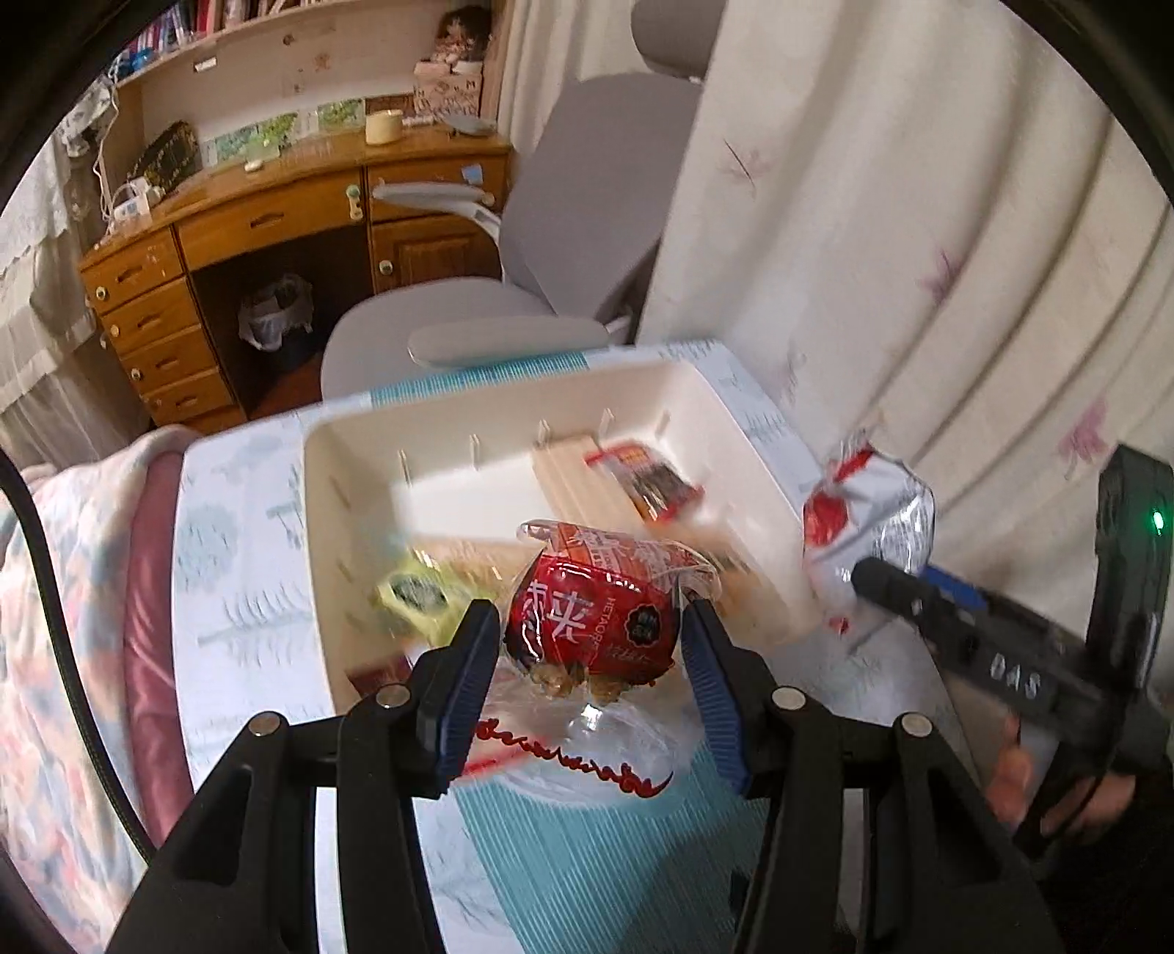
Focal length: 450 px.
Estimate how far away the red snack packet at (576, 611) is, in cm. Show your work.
Physical span ≈ 4.1 cm
Endpoints: (512, 602), (678, 626)
Span in the image = √((678 - 512)² + (626 - 602)²) = 168 px
Distance = focal length × physical span / span in the image = 450 × 4.1 / 168 = 11.0 cm
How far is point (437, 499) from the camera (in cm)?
33.7
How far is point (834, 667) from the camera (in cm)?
31.4
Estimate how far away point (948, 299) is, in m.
0.252
